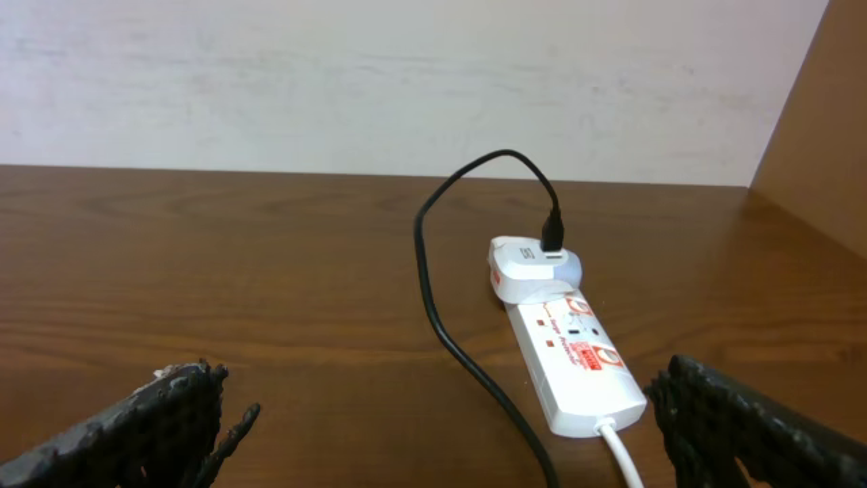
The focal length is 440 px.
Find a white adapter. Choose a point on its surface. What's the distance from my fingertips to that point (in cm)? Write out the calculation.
Where the fingertips would meet: at (428, 403), depth ≈ 9.5 cm
White adapter: at (591, 397), depth ≈ 27.6 cm
Ahead = object depth − fingertip depth = 27.6 − 9.5 = 18.1 cm
Right of the fingertips ≈ 10.2 cm
Down from the fingertips ≈ 6.3 cm
Total distance = √(ahead² + right² + down²) = √(18.1² + 10.2² + 6.3²) = 21.7 cm
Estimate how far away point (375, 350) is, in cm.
33.3
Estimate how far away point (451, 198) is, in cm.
56.7
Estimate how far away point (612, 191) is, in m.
0.62
